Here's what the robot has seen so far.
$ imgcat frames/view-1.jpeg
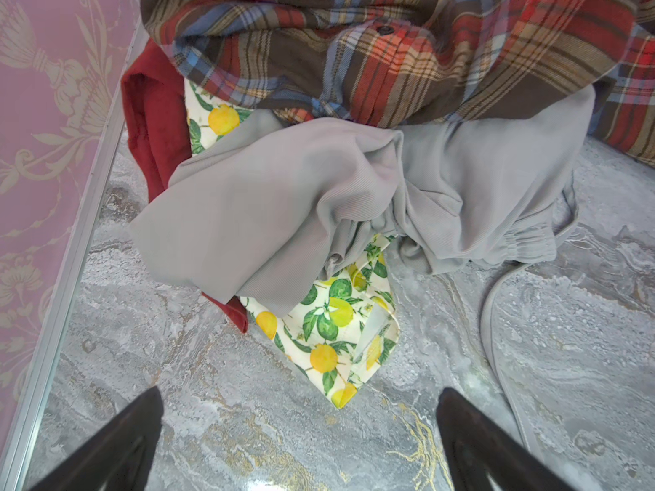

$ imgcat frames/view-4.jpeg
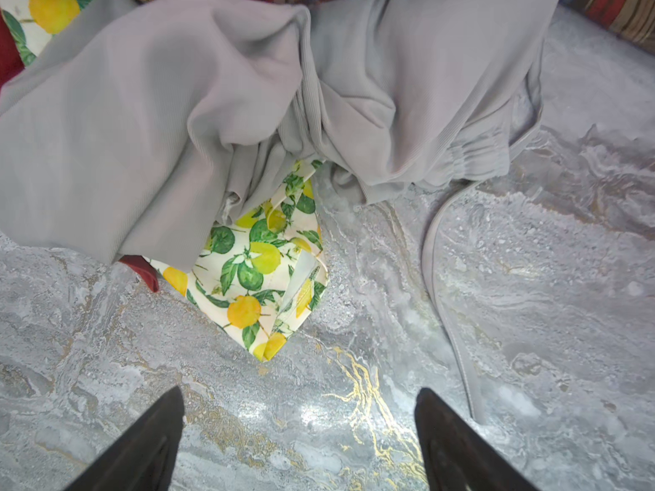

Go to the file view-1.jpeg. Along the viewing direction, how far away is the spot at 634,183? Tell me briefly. Somewhere near 288 mm.
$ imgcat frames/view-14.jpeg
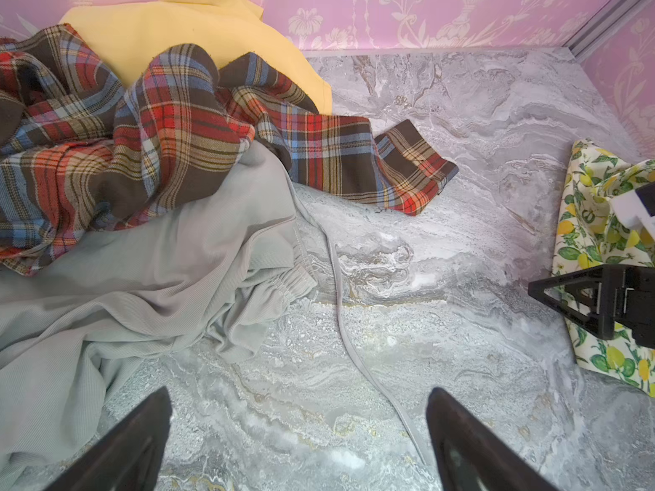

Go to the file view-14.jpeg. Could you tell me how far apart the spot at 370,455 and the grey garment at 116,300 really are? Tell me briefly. Looks like 263 mm.
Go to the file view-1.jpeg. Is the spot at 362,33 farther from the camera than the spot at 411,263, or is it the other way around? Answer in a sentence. That would be the spot at 411,263.
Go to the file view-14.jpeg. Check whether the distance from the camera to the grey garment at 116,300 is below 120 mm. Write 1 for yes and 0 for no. 0
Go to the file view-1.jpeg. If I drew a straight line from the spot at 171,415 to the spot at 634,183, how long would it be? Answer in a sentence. It comes to 462 mm.
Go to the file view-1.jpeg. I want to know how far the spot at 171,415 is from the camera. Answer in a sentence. It's 239 mm away.
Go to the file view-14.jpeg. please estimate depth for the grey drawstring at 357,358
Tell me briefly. 299 mm, roughly.
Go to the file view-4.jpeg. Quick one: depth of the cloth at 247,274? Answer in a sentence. The cloth at 247,274 sits about 208 mm away.
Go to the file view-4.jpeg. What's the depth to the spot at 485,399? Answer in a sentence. I'd say 227 mm.
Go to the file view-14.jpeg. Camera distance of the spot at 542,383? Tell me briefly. 354 mm, roughly.
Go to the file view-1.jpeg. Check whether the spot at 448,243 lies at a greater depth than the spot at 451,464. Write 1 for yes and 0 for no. 1
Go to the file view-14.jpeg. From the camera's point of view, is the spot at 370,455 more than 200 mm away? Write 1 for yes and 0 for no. 1
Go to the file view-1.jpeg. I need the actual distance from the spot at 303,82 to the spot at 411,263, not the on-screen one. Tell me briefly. Close to 166 mm.
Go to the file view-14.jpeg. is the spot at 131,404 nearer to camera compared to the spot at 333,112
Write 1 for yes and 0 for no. 1
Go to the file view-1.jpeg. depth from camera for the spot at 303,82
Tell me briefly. 203 mm from the camera.
